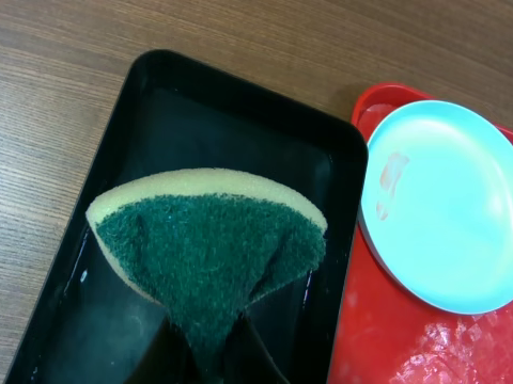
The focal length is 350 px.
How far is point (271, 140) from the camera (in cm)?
28.9
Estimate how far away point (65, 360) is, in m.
0.224
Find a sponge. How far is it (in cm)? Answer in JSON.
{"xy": [210, 234], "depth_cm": 7.4}
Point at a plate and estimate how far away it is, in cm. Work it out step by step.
Location: (451, 206)
Edge pixels: (440, 307), (463, 108)
Size in the image = √((463 − 440)² + (307 − 108)²) = 200 px
Real size ≈ 18.7 cm
Depth = focal length × real size ÷ size in the image = 350 × 18.7 ÷ 200 = 32.7 cm
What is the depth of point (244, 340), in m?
0.068
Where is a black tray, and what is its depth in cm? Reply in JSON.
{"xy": [198, 118], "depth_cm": 27.9}
